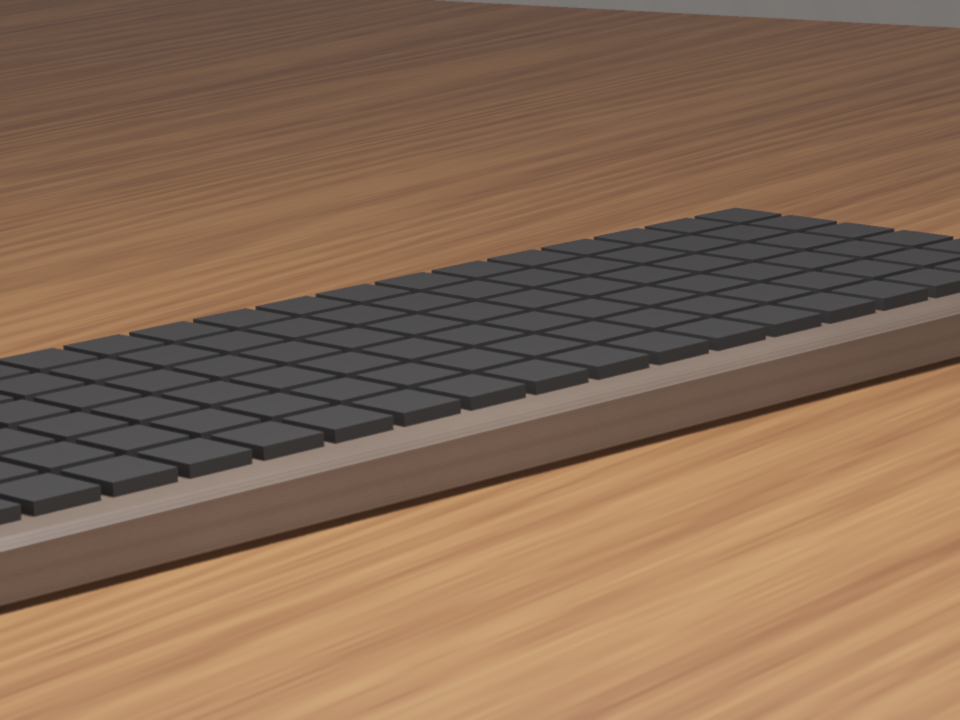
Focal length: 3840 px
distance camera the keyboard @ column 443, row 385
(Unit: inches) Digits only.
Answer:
31.7
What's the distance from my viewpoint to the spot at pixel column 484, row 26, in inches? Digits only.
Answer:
61.3
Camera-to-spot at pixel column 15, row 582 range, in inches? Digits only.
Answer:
27.6
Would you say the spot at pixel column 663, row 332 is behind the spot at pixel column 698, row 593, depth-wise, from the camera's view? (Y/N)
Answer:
Y.
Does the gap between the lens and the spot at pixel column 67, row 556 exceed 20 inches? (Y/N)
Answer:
Y.
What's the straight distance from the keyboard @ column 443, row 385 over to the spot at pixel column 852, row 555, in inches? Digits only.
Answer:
4.5
